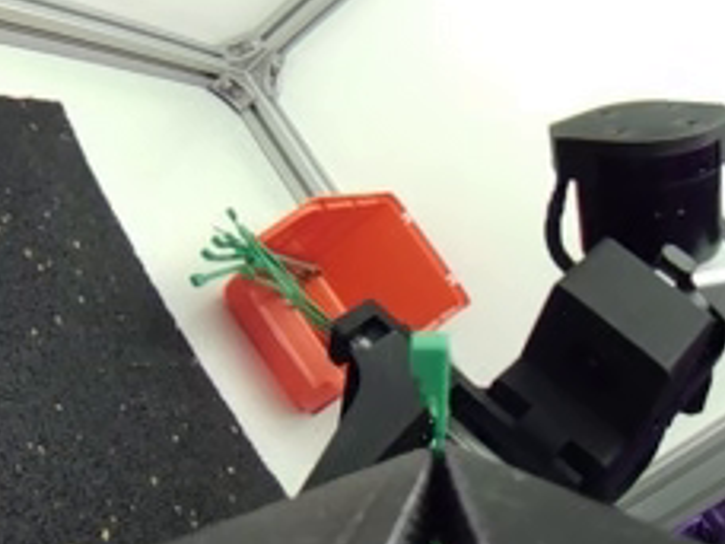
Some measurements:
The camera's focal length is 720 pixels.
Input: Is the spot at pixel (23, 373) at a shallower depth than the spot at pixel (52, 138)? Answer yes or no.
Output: yes
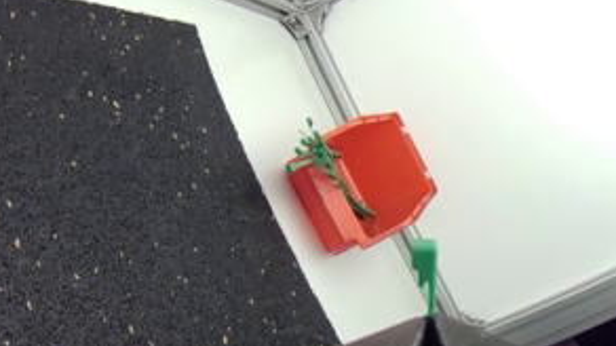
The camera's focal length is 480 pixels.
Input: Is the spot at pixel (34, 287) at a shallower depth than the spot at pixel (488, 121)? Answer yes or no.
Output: yes
